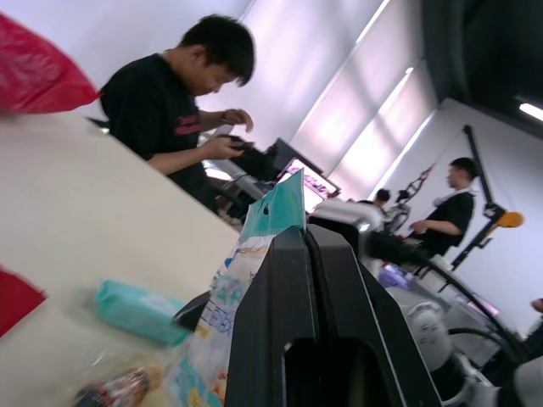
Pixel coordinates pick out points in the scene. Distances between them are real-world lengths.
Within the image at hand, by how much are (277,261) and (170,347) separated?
0.910ft

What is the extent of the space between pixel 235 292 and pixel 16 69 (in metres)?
0.481

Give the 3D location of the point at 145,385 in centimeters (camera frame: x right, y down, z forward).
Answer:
(-9.4, 13.2, 24.2)

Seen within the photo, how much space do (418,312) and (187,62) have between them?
0.898 metres

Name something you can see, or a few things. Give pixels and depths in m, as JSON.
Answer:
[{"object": "black shirt", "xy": [165, 109], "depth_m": 0.926}]

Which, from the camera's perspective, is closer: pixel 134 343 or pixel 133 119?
pixel 134 343

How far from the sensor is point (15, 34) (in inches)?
16.62

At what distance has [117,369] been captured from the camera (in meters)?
0.247

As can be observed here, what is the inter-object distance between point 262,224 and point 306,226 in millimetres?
33

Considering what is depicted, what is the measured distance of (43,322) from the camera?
0.242 meters

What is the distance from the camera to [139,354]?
0.271 m

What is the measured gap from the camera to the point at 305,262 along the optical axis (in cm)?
7.1

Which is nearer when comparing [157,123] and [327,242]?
[327,242]

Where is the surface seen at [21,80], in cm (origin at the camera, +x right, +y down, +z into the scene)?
(-33.2, -16.7, 43.0)

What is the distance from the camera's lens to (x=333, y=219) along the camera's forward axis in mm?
206

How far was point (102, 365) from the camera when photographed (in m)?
0.242

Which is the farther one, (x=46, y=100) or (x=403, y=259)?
(x=46, y=100)

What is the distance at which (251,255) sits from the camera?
5.21 inches
